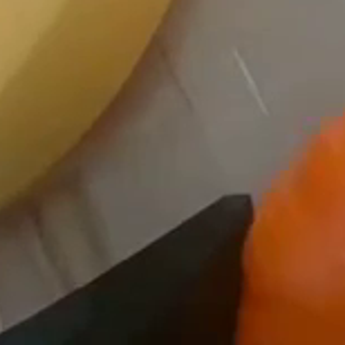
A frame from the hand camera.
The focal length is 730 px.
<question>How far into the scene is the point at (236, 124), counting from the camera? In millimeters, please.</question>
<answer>Depth: 117 millimeters.</answer>
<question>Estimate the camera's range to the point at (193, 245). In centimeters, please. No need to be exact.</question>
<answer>Roughly 9 centimeters from the viewpoint.</answer>
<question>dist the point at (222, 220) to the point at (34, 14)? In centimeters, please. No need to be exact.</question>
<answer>I get 3 centimeters.</answer>
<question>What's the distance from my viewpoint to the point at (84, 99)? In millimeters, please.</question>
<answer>About 103 millimeters from the camera.</answer>
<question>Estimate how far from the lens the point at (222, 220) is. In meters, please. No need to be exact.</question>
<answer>0.10 meters from the camera.</answer>
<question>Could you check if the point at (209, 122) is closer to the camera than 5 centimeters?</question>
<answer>No</answer>
